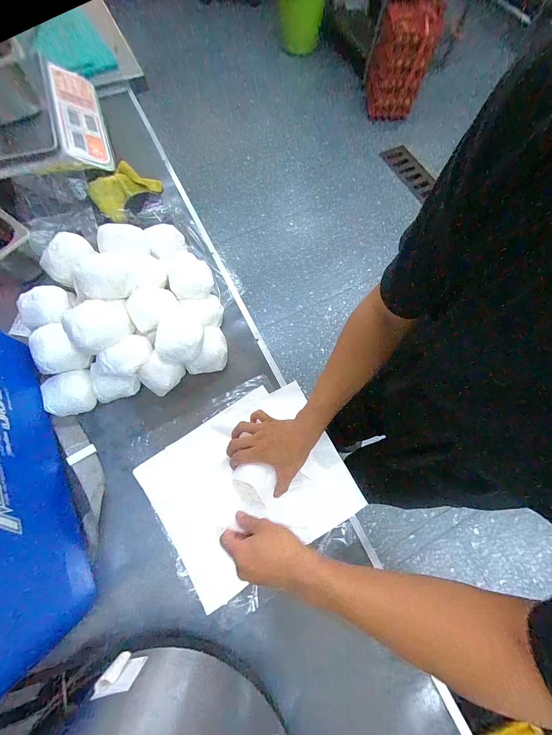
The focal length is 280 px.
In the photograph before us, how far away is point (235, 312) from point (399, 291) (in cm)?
31.8

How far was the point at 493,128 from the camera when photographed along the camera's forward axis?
239mm

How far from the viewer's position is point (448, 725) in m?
0.395

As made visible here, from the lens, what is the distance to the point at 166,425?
0.495 meters

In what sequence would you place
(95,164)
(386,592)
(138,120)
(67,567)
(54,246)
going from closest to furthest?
(386,592) < (67,567) < (54,246) < (95,164) < (138,120)

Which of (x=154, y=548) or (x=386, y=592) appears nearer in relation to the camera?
(x=386, y=592)

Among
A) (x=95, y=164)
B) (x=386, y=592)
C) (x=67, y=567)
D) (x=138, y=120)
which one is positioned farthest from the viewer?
(x=138, y=120)

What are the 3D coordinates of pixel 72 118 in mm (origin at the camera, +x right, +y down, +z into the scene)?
(-435, -533, 601)

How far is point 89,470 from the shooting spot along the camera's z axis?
459 mm

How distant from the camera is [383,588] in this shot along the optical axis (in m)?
0.304

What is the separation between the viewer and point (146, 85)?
68.8 centimetres

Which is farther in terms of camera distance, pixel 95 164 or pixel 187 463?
pixel 95 164

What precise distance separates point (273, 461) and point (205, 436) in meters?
0.137

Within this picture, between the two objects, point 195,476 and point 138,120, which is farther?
point 138,120

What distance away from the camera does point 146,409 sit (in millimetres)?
498

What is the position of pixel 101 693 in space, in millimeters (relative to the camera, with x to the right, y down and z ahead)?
(-186, 348, 301)

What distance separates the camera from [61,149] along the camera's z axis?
562 millimetres

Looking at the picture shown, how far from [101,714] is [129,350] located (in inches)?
16.59

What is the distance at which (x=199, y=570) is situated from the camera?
1.413 feet

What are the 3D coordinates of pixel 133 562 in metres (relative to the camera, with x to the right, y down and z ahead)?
(-0.224, 0.306, 0.441)

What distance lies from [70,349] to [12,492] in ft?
0.715

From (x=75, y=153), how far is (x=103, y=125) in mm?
133

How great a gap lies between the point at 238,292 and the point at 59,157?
444mm
